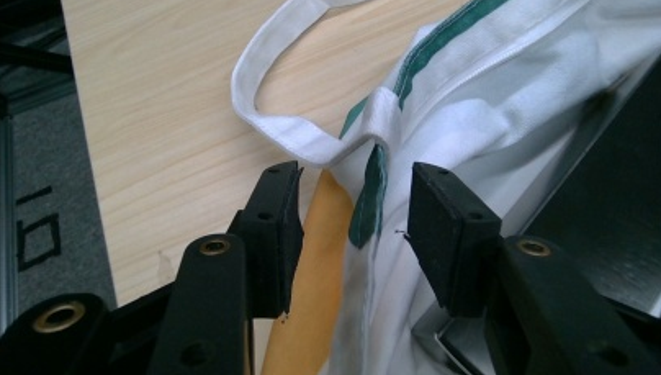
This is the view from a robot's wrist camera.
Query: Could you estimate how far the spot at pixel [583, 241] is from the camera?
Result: It's 13.1 cm away.
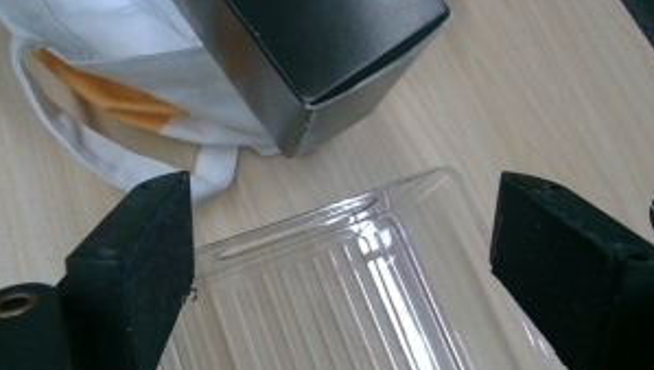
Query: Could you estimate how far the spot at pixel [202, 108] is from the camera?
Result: It's 24.1 cm away.
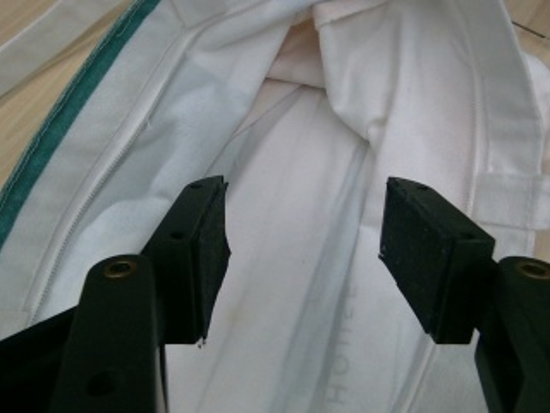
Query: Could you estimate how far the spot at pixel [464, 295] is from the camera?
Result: It's 8.0 cm away.
